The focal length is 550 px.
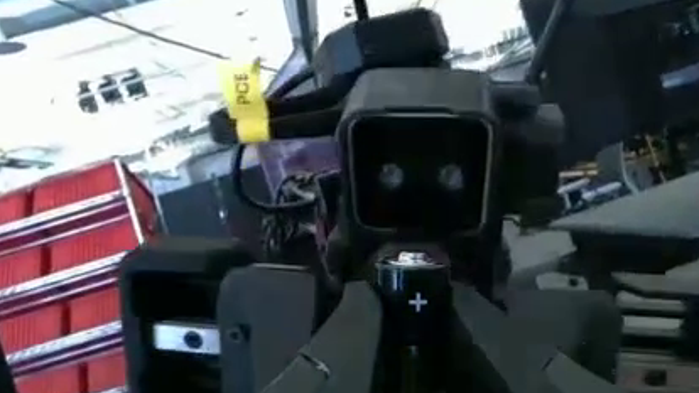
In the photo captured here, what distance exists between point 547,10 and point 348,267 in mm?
1221

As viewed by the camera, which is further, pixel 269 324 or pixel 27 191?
pixel 27 191

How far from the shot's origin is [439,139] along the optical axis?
16.6 centimetres

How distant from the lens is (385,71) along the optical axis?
19.1 cm

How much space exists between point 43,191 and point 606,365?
12.288 ft

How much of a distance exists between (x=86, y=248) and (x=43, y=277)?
295 millimetres

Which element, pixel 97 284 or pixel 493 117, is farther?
pixel 97 284

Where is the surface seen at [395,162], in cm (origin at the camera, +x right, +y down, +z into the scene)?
(1.5, -1.1, 17.5)

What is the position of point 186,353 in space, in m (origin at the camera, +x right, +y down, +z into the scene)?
(-0.057, 0.056, 0.192)

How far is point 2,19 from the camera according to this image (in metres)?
3.535

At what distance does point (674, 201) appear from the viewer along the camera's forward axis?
3.749ft

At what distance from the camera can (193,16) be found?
387.8 cm

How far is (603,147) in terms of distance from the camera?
118.8cm

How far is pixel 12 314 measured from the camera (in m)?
3.218

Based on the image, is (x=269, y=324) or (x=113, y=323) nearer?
(x=269, y=324)

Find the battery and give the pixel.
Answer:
(411, 385)

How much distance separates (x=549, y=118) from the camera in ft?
0.610

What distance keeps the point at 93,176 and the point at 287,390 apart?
144.40 inches
